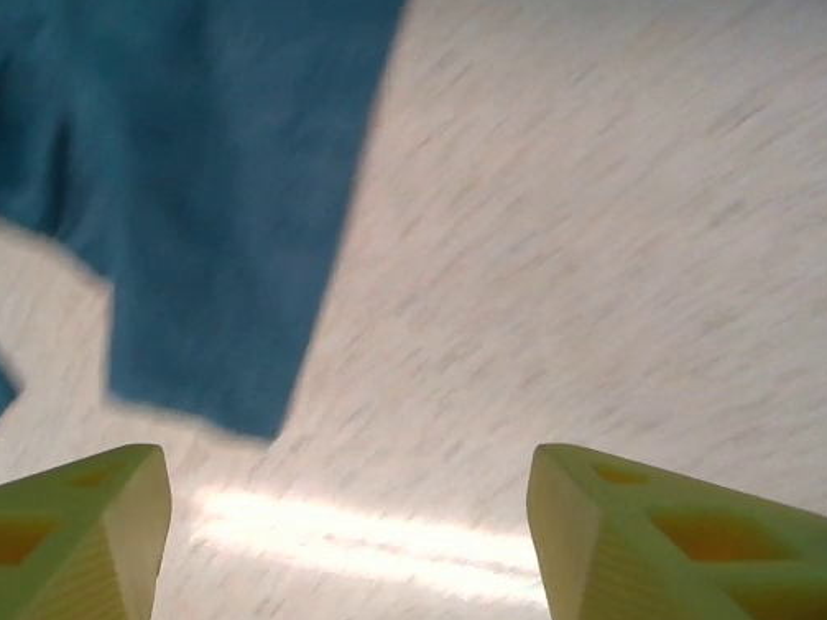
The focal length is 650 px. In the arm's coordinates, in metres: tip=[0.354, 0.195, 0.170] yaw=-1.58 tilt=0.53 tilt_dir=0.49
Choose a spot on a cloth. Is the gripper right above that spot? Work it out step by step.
Cloth: at (125, 33)
Going straight down, the gripper lands at: (458, 329)
Gap right in the image ≈ -0.140 m
Gap up in the image ≈ 0.124 m
Image right, in the arm's axes = (cos(yaw), sin(yaw)) = (cos(-1.58), sin(-1.58)) = (-0.009, -1.000)
Image up, in the arm's axes = (-sin(yaw), cos(yaw)) = (1.000, -0.009)
Move = gap right × image right + gap up × image up = -0.140 × (-0.009, -1.000) + 0.124 × (1.000, -0.009) = (0.125, 0.139) m
Goal = tip + move = (0.354, 0.195) + (0.125, 0.139) = (0.479, 0.334) m
Distance to move = √(0.125² + 0.139²) = 0.187 m
Lined up (within 0.02 m)? 0.187 ≥ 0.02, so no
